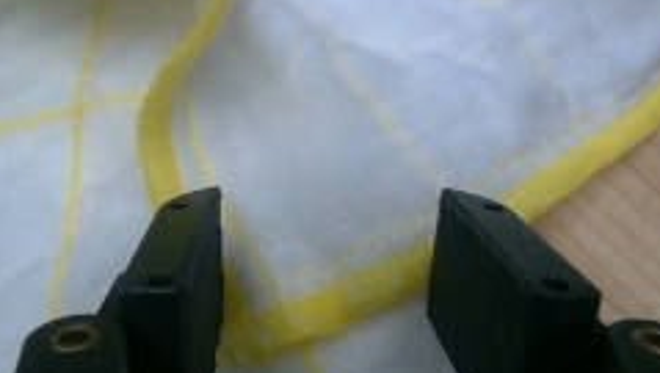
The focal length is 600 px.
What's the z-distance of point (487, 87) from the camera?
a) 22.1 centimeters
b) 11.4 centimeters
c) 42.7 centimeters
d) 82.7 centimeters

b

depth check: point (473, 366) beyond point (189, 84)?
a) No
b) Yes

a

Estimate depth: point (106, 56).
a) 47.2 centimeters
b) 12.9 centimeters
c) 30.7 centimeters
d) 19.9 centimeters

b

How far from the camera would you say point (644, 250) is?
a) 28.3 centimeters
b) 60.6 centimeters
c) 13.2 centimeters

c

